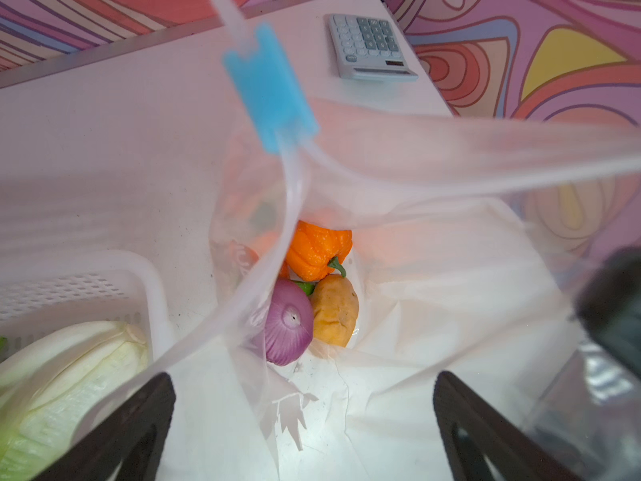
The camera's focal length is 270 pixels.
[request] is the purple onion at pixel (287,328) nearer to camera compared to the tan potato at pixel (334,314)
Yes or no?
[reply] yes
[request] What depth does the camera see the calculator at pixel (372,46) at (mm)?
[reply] 444
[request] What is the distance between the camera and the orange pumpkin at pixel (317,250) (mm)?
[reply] 293
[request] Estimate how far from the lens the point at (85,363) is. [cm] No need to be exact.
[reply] 20
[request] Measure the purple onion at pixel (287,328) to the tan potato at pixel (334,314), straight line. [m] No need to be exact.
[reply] 0.06
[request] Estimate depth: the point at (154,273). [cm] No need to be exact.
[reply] 21
